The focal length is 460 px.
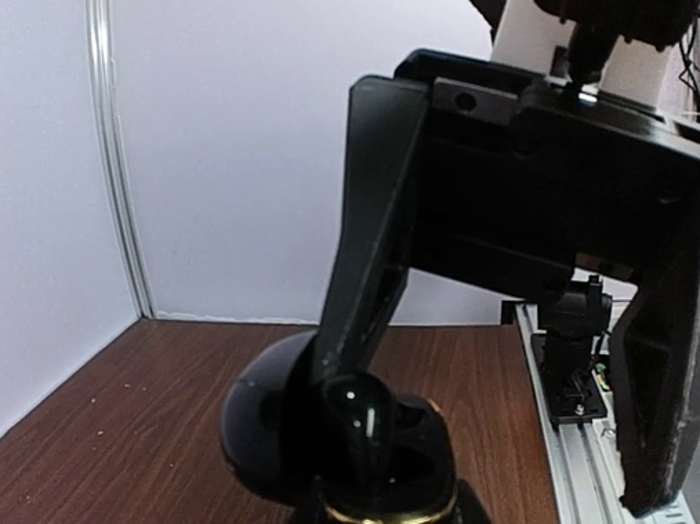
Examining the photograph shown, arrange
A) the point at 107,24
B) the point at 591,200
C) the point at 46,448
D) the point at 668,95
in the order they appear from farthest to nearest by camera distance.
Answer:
the point at 107,24 → the point at 668,95 → the point at 46,448 → the point at 591,200

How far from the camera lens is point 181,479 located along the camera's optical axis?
44.8 centimetres

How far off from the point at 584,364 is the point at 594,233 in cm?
46.3

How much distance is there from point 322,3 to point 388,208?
68.8 centimetres

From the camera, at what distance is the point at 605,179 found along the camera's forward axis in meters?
0.10

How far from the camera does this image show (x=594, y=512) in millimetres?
339

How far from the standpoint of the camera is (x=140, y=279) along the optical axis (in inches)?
34.87

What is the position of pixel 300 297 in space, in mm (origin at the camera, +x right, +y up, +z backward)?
(-89, -63, -826)

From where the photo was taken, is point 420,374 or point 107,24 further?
point 107,24

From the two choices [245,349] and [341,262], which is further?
[245,349]

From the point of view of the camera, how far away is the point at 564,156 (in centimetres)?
10.4

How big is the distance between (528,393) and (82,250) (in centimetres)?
76.0

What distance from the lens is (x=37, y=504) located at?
39.8cm

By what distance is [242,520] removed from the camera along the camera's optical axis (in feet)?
1.28

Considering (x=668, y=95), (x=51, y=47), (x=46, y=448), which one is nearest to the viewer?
(x=46, y=448)

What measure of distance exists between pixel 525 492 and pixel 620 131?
15.60 inches

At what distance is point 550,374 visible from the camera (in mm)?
531

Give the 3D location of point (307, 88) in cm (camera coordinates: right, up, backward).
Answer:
(-7.1, 27.5, -70.4)

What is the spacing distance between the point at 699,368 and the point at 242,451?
0.273 feet

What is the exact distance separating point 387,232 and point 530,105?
48 millimetres

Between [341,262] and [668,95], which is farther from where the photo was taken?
[668,95]

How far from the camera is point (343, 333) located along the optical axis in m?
0.09

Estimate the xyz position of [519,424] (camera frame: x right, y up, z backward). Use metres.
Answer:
(0.190, -0.184, -0.479)
